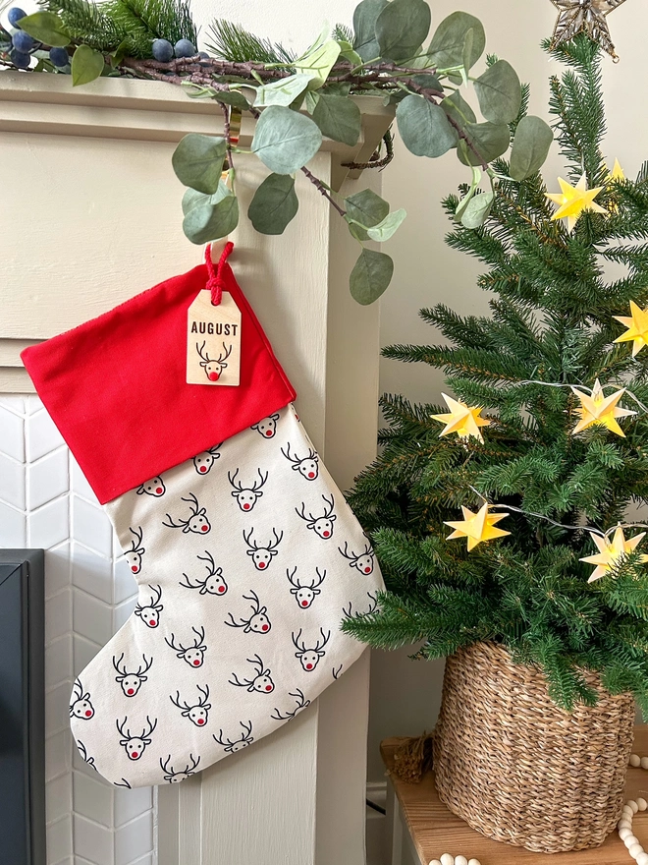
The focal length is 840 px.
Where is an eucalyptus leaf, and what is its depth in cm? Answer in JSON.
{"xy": [286, 140], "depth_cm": 61.1}
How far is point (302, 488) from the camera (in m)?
0.740
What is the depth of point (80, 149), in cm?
71.8
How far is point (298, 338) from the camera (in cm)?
75.3
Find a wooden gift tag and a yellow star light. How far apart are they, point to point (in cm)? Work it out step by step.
Wooden gift tag: at (213, 341), depth ≈ 72.5 cm
Yellow star light: at (477, 526), depth ≈ 70.5 cm
Gap across the image ≈ 27.4 cm
Depth gap = 72.5 − 70.5 = 2.0 cm
Total distance = √(gap across the image² + depth gap²) = √(27.4² + 2.0²) = 27.5 cm
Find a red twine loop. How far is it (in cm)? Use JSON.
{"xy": [217, 272], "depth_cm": 72.4}
